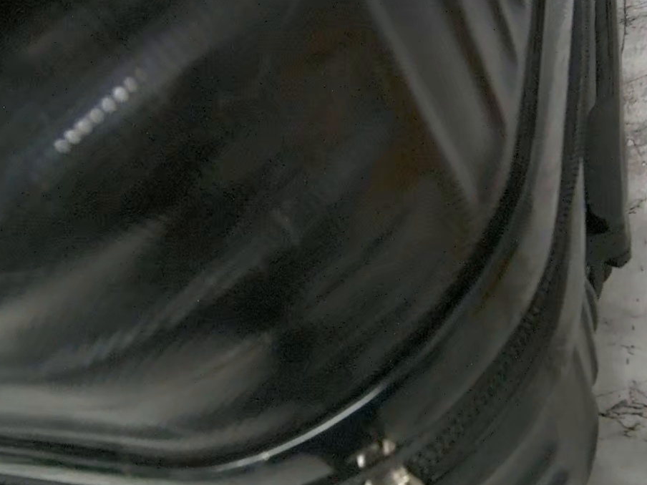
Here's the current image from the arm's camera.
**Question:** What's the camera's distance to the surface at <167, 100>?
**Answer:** Roughly 5.5 centimetres.

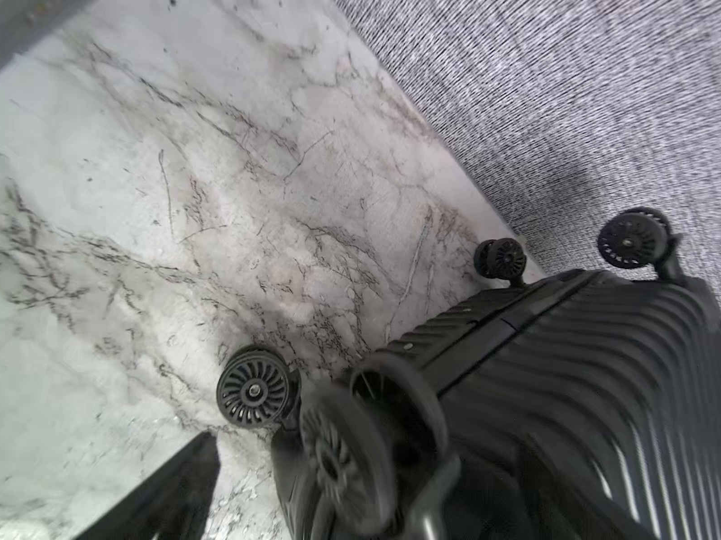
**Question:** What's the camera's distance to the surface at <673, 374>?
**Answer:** Roughly 19.4 centimetres.

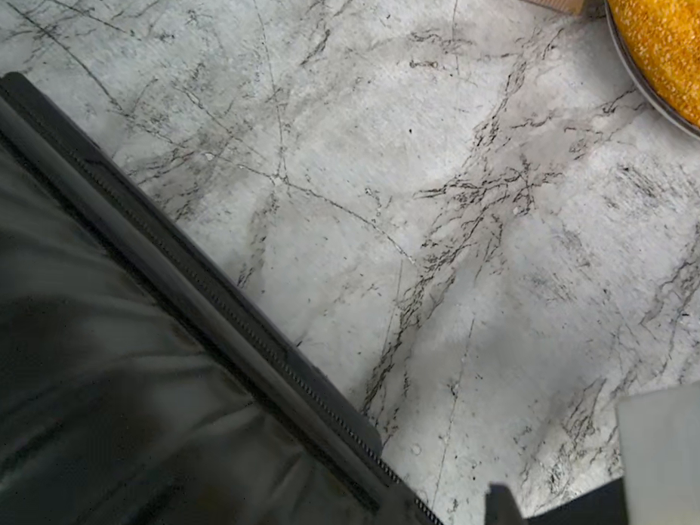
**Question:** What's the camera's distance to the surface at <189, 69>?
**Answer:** Roughly 30.2 centimetres.

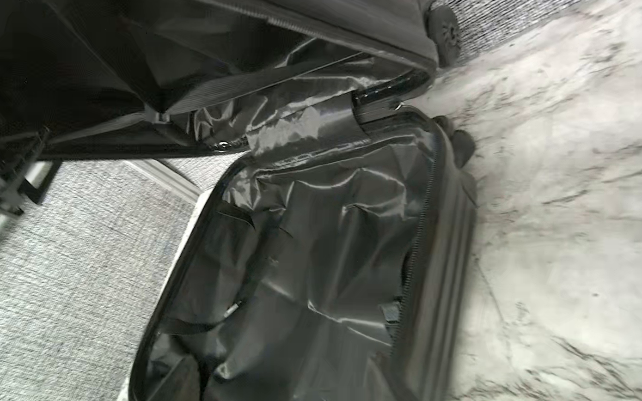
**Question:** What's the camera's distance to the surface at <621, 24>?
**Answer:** Roughly 34.3 centimetres.

